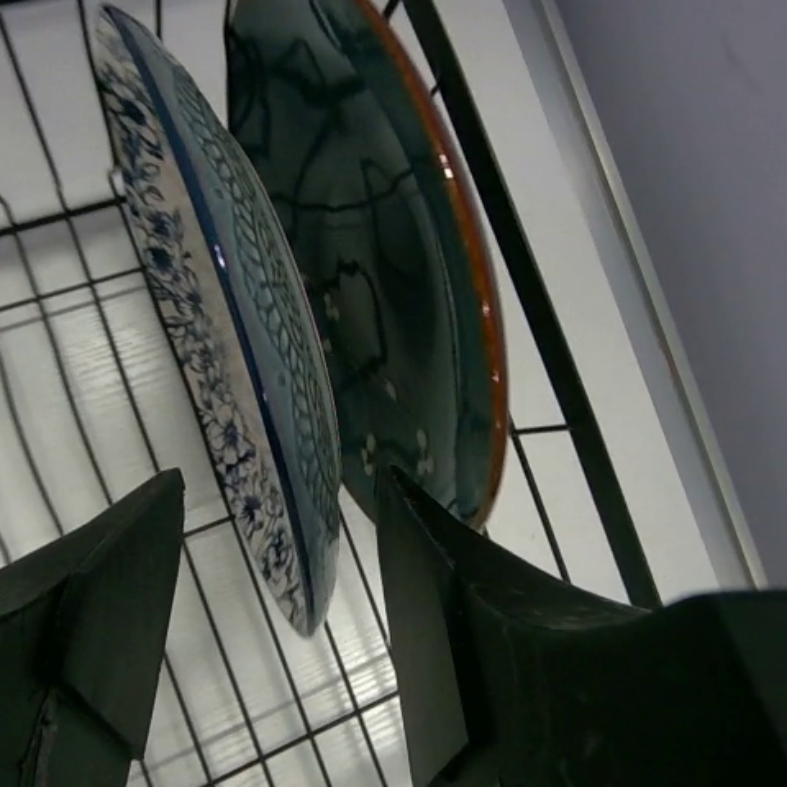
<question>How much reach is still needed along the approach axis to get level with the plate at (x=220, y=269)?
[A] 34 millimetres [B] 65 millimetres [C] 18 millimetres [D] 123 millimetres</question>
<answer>C</answer>
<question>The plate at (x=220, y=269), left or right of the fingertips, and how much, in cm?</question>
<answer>Left 1.0 centimetres.</answer>
